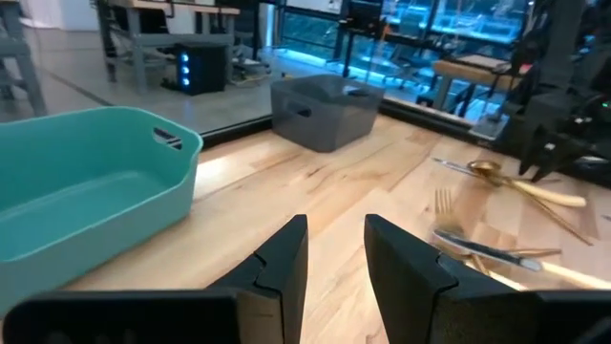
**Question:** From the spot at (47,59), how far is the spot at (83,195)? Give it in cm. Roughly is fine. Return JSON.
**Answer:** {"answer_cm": 431}

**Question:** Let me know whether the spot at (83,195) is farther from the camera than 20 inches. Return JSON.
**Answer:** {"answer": false}

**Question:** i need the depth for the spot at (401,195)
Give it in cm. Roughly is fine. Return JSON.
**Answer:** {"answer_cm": 41}

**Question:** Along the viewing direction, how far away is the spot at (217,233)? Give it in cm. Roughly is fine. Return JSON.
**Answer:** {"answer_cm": 30}

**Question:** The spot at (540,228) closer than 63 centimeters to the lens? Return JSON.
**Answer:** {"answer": true}

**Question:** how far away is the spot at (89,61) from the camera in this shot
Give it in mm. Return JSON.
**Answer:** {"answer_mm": 3625}

